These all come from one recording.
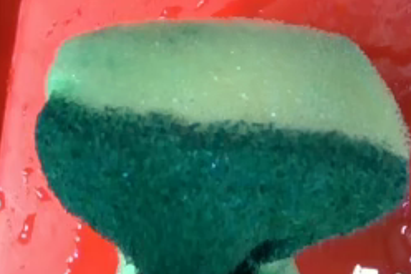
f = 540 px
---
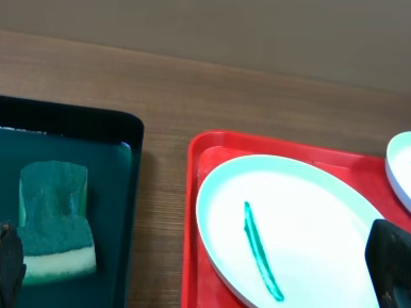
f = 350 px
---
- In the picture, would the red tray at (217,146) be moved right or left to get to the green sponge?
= left
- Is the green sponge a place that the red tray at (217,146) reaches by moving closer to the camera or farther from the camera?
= closer
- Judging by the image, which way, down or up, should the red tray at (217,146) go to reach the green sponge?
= down
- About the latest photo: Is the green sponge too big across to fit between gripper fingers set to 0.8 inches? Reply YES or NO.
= YES.
